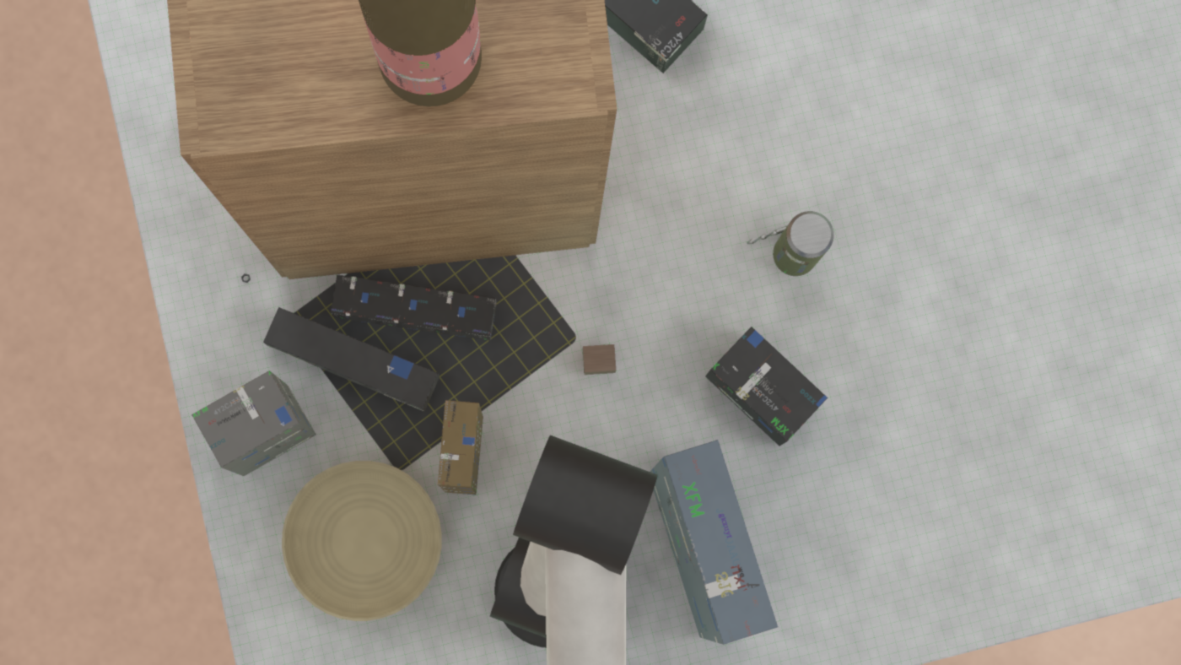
<question>Is the block near (599, 359) out past 1 m from the camera?</question>
<answer>Yes</answer>
<question>In this picture, how far from the camera is the box near (766, 386), in m? Roughly is fine. Number only.</question>
<answer>2.2</answer>
<question>Looking at this photo, what's the depth of the bowl near (361, 540), in m? Roughly is fine. Number only.</question>
<answer>2.2</answer>
<question>Camera distance of the spot at pixel (350, 294), in m? Roughly is fine. Number only.</question>
<answer>2.2</answer>
<question>Guess how far the spot at pixel (620, 89) is from the lens. In m, please. Roughly is fine. Number only.</question>
<answer>2.3</answer>
<question>I'm wondering how far the bowl near (361, 540) is from the box near (766, 386). In m, please. Roughly is fine. Number only.</question>
<answer>0.5</answer>
<question>What's the depth to the spot at pixel (657, 496), in m? Roughly is fine. Number only.</question>
<answer>2.2</answer>
